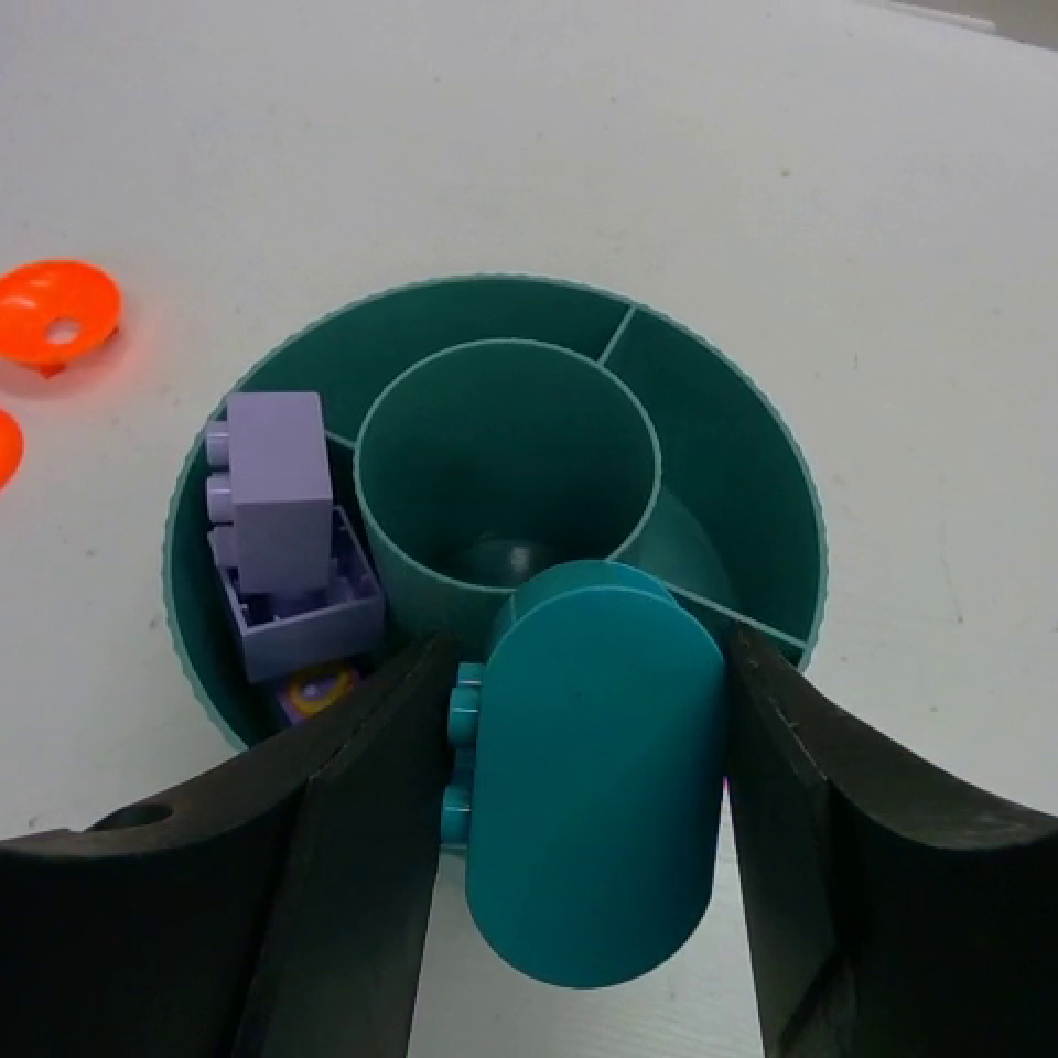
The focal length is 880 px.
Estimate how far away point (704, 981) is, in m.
0.242
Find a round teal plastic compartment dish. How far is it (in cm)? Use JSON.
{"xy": [732, 530], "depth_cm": 24.4}
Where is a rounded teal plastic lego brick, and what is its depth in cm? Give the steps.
Pixel: (600, 748)
Endpoints: (581, 985), (615, 567)
Size in pixels = √((615 - 581)² + (985 - 567)²) = 419 px
True size ≈ 6.5 cm
Distance = focal length × true size / size in pixels = 880 × 6.5 / 419 = 13.7 cm
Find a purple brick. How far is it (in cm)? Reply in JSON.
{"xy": [272, 486], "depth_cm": 17.5}
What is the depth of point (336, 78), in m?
0.411
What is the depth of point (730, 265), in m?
0.382
